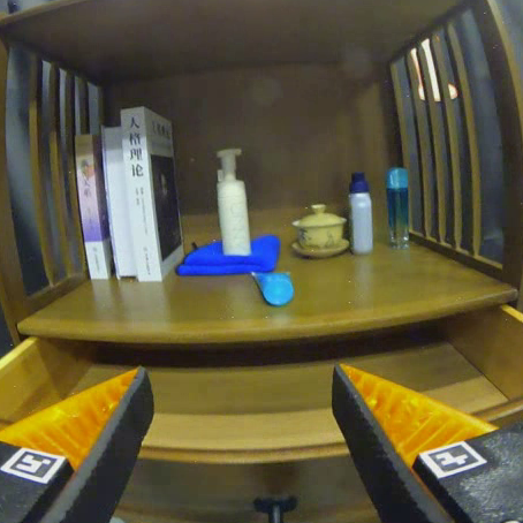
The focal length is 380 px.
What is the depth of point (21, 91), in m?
0.940
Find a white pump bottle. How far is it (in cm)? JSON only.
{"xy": [228, 186], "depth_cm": 54.7}
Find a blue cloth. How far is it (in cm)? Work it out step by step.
Position in the image: (207, 264)
Edge pixels: (182, 262), (279, 252)
Apparent size = √((279 - 182)² + (262 - 252)²) = 98 px
Actual size ≈ 13.6 cm
Depth = focal length · actual size / apparent size = 380 · 13.6 / 98 = 52.7 cm
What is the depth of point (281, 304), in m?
0.371
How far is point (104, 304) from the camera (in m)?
0.405
